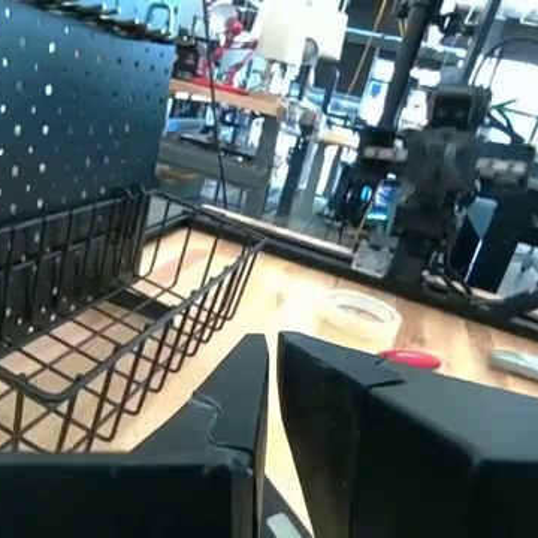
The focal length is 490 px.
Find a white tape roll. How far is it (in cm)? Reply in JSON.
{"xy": [359, 322], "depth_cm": 56.8}
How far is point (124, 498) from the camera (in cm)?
3.3
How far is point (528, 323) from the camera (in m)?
0.699
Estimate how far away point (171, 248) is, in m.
0.671
